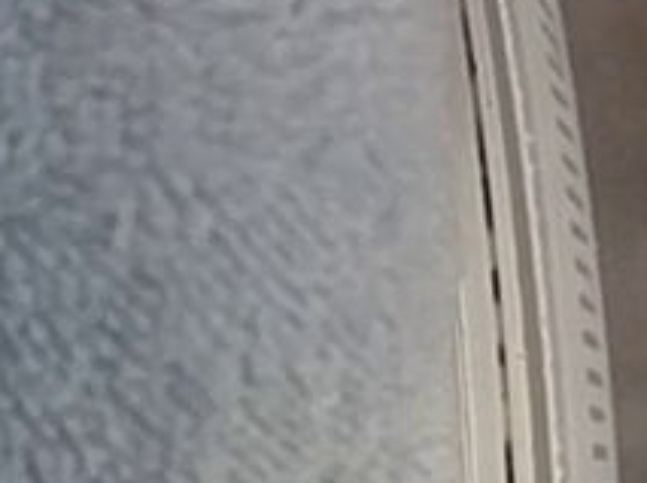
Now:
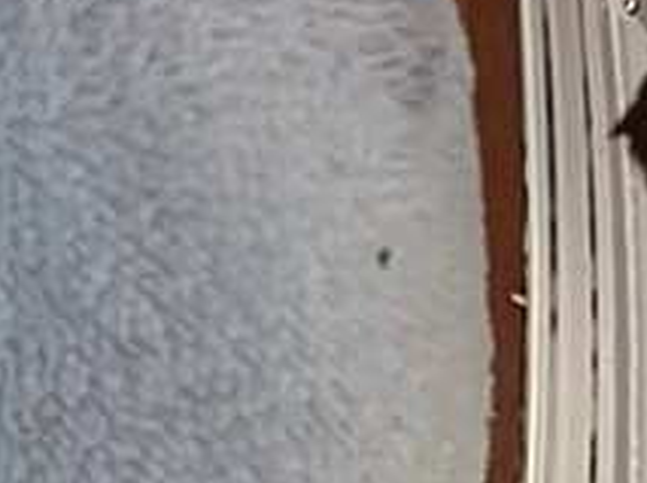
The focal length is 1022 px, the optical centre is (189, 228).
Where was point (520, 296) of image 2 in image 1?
hidden
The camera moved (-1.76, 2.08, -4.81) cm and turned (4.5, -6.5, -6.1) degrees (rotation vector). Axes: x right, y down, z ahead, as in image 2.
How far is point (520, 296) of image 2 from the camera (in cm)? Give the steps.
In image 1: hidden, so can't triangulate
Depth ~ 23.9 cm
